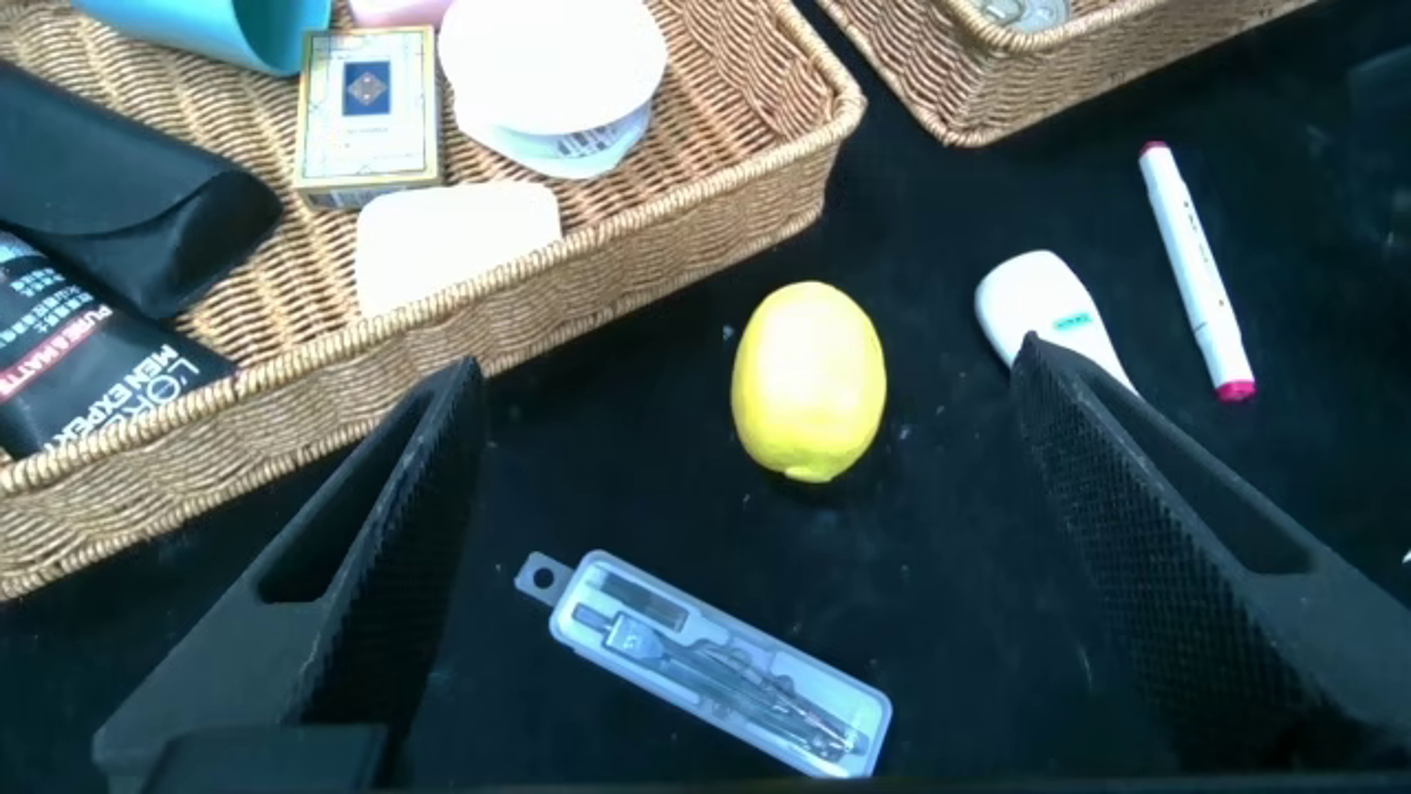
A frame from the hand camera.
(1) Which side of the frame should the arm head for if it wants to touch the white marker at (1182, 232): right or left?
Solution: right
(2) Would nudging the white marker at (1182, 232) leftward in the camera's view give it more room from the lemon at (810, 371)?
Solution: no
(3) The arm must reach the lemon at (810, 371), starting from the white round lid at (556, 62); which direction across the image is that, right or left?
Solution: right
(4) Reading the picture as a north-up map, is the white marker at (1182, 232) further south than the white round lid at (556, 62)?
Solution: yes
